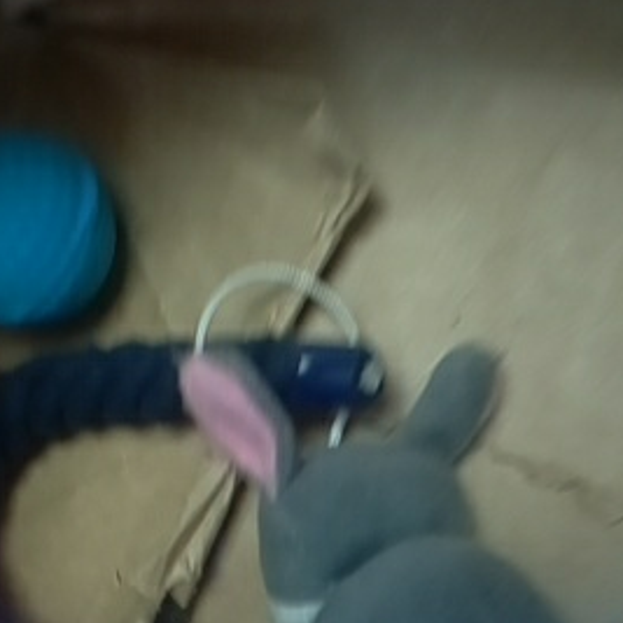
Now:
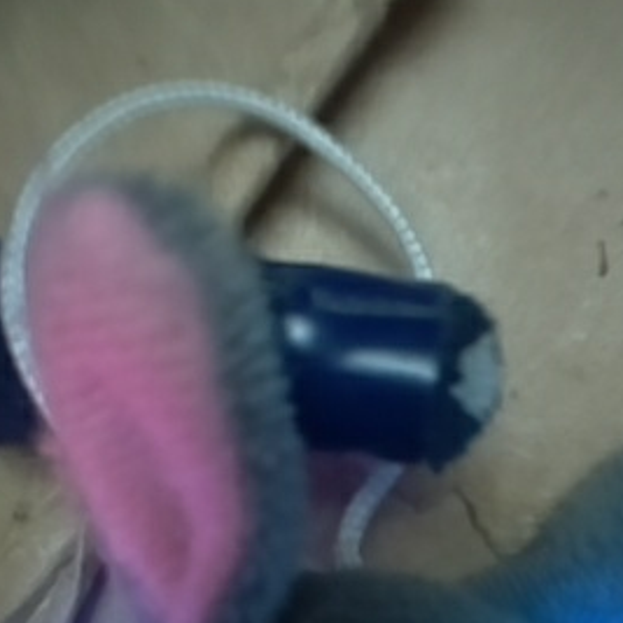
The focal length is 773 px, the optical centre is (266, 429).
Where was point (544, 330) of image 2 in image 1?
[429, 353]
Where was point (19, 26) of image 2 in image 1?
[190, 239]
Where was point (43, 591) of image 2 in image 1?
[223, 487]
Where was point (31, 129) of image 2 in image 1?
[200, 286]
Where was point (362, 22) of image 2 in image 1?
[335, 235]
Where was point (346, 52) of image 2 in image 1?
[332, 241]
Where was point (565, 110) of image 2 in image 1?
[432, 254]
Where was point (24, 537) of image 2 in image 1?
[213, 465]
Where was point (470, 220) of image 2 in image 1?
[394, 308]
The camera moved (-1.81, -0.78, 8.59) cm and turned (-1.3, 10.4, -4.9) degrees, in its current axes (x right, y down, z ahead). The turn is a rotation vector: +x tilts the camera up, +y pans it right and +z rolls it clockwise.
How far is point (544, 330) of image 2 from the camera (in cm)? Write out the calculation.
In image 1: (429, 353)
Lens distortion: small
With the camera's turn undone = (429, 353) rotated by (1.3, -10.4, 4.9) degrees = (293, 345)
Parallax in x = 293 − 544 = -251 px
Pixels from centre = 293 − 266 = 27 px
Depth = (focal length × move right − pixels from centre × move ahead) ÷ parallax = (773 × (-1.81) − 27 × 8.59) ÷ (-251) = (-1399.13 − 231.93) ÷ (-251) = -1631.06 ÷ (-251) = 6.5 cm
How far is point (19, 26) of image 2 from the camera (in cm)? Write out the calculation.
In image 1: (190, 239)
Lens distortion: too large to triangulate
Estimated depth ≈ 7.2 cm
